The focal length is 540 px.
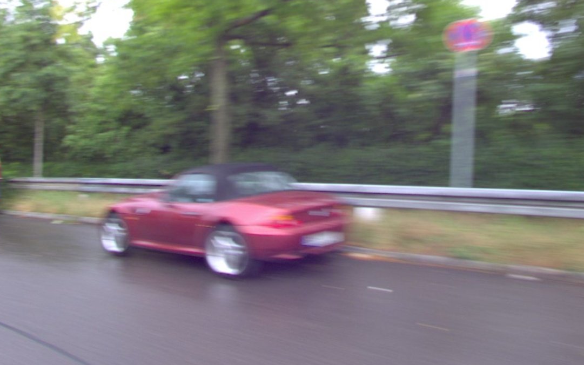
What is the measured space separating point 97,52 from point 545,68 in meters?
27.8

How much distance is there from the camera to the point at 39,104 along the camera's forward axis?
1454 centimetres

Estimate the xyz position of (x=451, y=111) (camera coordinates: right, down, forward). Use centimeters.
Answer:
(427, -185, 1412)

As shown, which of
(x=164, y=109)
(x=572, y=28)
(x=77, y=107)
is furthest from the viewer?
(x=164, y=109)

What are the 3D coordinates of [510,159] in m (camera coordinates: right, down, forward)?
(4.21, -0.44, 10.15)

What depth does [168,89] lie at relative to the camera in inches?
745

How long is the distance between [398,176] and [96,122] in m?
12.2

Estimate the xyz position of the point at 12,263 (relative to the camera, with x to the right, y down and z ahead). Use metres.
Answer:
(-7.34, 2.04, 14.75)

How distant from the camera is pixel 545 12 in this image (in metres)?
7.50

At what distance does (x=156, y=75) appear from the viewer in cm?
1210

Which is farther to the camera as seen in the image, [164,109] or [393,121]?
[164,109]

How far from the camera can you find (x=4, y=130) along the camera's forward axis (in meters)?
26.1

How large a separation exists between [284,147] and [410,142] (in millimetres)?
4246

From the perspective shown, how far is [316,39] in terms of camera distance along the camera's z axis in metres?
9.90

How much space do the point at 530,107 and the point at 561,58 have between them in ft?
5.45

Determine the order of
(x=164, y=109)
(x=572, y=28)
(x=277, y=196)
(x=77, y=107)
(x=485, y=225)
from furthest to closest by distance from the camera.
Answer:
1. (x=164, y=109)
2. (x=77, y=107)
3. (x=572, y=28)
4. (x=485, y=225)
5. (x=277, y=196)

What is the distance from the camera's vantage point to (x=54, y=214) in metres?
12.9

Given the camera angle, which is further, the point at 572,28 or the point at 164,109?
the point at 164,109

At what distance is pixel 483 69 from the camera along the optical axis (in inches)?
434

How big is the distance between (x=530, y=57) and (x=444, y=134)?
2.98 meters

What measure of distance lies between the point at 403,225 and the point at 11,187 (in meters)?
12.2

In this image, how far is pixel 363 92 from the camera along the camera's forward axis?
12.7 metres
